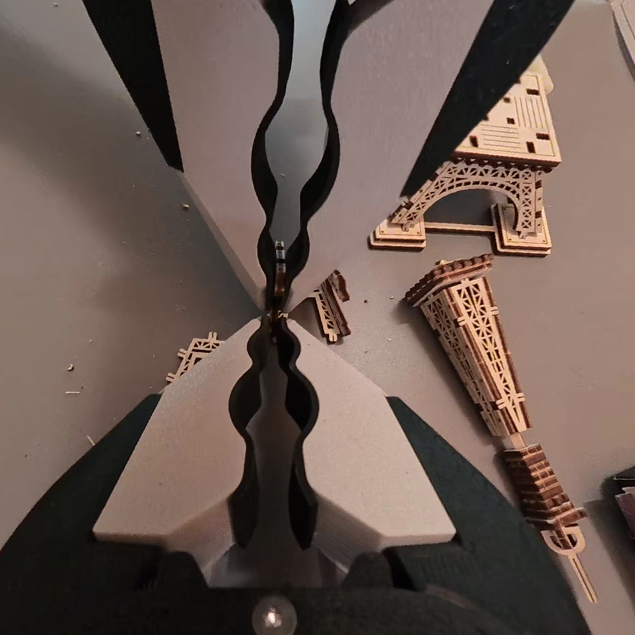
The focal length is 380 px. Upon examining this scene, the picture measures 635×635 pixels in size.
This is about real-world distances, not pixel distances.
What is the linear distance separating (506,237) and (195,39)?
15.4cm

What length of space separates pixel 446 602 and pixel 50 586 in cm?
5.8

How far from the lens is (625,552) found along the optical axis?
0.14 metres

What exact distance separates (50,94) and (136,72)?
0.15 metres

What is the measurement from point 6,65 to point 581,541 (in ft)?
1.06

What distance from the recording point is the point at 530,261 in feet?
0.62

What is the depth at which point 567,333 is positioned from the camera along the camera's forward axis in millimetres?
179

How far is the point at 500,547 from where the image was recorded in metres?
0.06

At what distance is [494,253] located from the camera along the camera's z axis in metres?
0.19

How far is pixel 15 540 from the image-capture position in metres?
0.05

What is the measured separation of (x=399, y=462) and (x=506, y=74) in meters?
0.08

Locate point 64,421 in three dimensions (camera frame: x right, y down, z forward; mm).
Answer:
(-96, 40, 127)

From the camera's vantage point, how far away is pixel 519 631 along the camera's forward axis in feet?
0.17

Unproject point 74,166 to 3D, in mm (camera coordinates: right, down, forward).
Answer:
(-114, -69, 170)

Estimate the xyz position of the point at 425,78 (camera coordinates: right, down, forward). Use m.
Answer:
(0.021, -0.048, 0.087)

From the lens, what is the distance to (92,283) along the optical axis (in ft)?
0.49

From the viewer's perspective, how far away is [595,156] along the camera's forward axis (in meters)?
0.22
